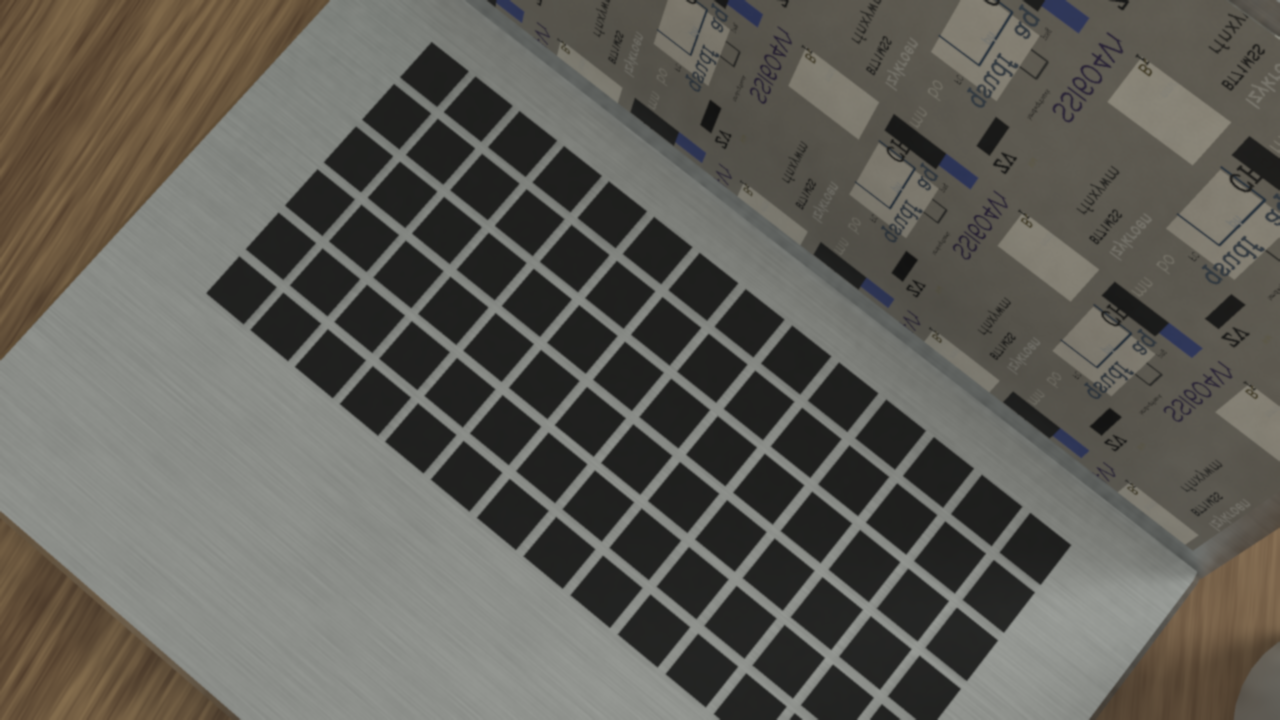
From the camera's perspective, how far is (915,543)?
1.827 feet

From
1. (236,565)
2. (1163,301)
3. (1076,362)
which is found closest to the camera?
(1163,301)

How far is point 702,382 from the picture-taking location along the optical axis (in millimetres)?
566

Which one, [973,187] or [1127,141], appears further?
[973,187]

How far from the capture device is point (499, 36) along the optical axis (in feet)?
1.94

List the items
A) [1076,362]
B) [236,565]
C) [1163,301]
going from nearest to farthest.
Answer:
1. [1163,301]
2. [1076,362]
3. [236,565]

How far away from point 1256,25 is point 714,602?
0.25 m

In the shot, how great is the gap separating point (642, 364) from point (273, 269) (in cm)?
12.3

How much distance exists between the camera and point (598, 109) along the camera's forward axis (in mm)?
586

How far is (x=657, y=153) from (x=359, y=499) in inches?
5.81

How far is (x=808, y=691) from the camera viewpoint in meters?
0.55

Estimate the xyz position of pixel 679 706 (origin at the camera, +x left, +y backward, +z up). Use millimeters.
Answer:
(-12, -546, -106)

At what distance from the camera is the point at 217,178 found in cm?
58.1

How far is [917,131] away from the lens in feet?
1.61

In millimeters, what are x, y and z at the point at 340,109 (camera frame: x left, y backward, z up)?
(98, -586, 82)

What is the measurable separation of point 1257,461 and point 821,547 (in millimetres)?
133

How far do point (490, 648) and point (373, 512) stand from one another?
56 mm

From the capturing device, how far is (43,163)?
0.59 metres

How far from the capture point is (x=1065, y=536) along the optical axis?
0.56 metres

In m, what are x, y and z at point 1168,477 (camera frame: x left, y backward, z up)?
(-0.157, -0.529, -0.035)

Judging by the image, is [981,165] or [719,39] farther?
[719,39]

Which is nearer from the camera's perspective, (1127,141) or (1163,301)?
(1127,141)

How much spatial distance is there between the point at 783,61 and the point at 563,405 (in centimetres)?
13.2
